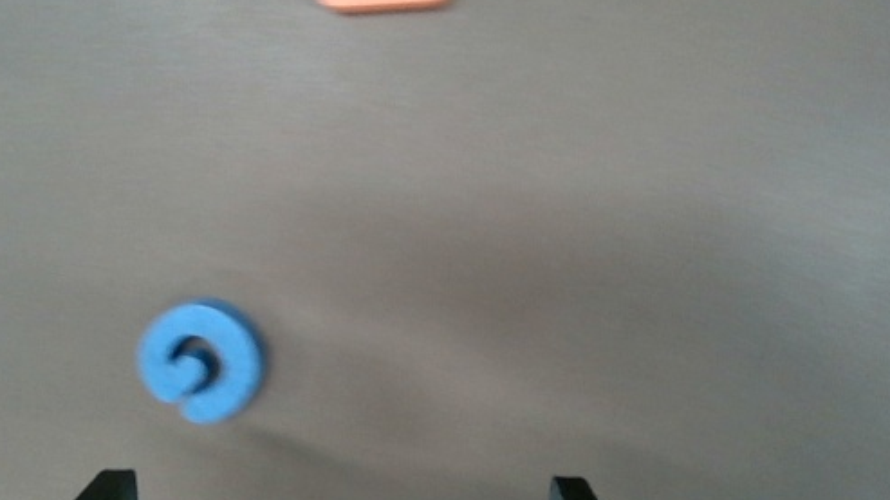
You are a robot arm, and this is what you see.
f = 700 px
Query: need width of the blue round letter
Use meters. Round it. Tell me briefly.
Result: The width across the blue round letter works out to 0.03 meters.
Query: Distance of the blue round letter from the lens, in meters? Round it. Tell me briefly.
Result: The distance from the camera to the blue round letter is 0.19 meters.
